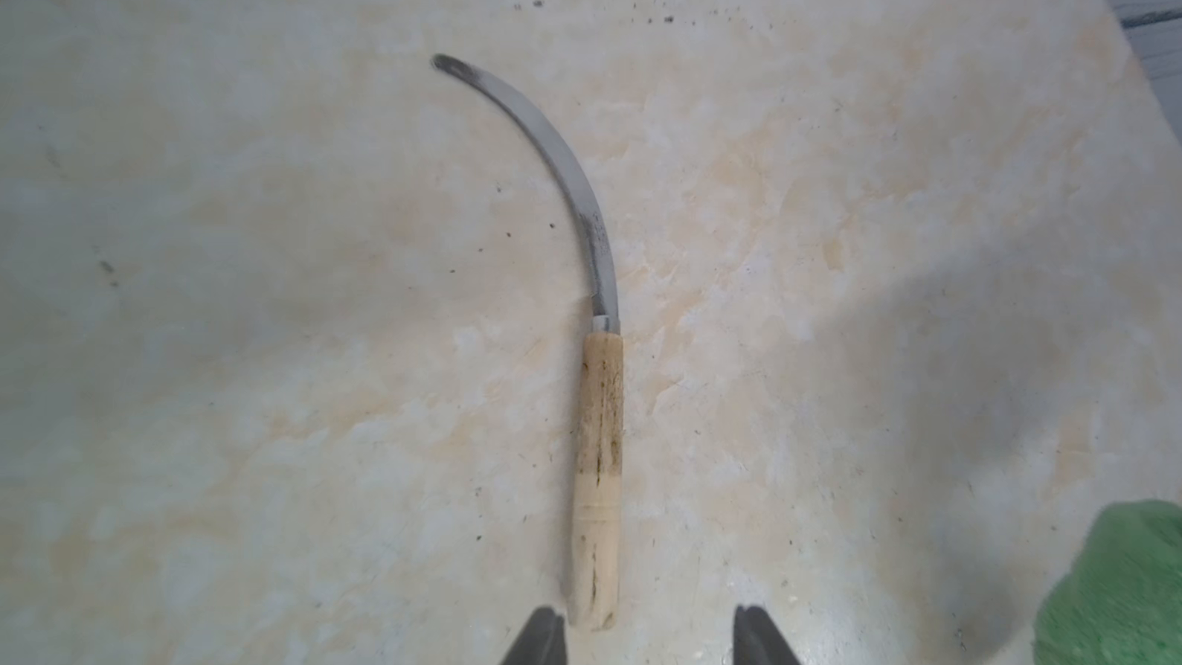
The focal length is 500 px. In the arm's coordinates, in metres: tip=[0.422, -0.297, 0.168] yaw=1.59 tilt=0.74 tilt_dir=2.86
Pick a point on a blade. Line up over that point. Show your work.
Blade: pixel (492, 86)
Going straight down, the gripper lands at: (552, 527)
Error right in the picture ~ -0.040 m
Error up in the picture ~ 0.214 m
Picture right, in the arm's axes = (cos(yaw), sin(yaw)) = (cos(1.59), sin(1.59)) = (-0.019, 1.000)
Picture up, in the arm's axes = (-sin(yaw), cos(yaw)) = (-1.000, -0.019)
Move = error right * picture right + error up * picture up = -0.040 * (-0.019, 1.000) + 0.214 * (-1.000, -0.019) = (-0.213, -0.044) m
Goal = tip + move = (0.422, -0.297) + (-0.213, -0.044) = (0.209, -0.341) m
Length of the move = sqrt((-0.213)**2 + (-0.044)**2) = 0.217 m
Already lined up (within 0.02 m)? 0.217 >= 0.02, so no
